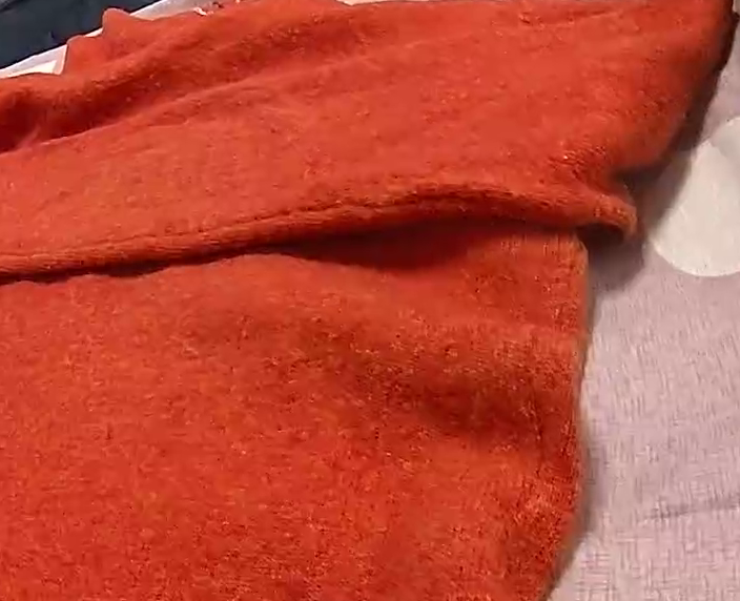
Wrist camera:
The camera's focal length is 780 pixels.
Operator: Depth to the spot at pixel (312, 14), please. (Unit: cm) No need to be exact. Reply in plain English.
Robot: About 38 centimetres.
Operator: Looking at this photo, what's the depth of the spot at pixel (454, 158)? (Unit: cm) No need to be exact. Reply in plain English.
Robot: Somewhere near 24 centimetres.
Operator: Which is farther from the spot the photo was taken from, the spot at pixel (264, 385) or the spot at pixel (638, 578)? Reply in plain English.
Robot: The spot at pixel (264, 385) is deeper.
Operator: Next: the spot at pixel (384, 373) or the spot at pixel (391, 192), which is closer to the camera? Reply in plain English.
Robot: That would be the spot at pixel (384, 373).
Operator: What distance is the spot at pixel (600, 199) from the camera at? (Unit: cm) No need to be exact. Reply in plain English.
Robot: Depth: 22 centimetres.
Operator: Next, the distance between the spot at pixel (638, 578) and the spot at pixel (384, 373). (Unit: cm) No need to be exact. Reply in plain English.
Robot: Straight line: 8 centimetres.
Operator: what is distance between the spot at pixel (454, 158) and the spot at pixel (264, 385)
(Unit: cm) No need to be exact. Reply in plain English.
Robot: They're about 10 centimetres apart.
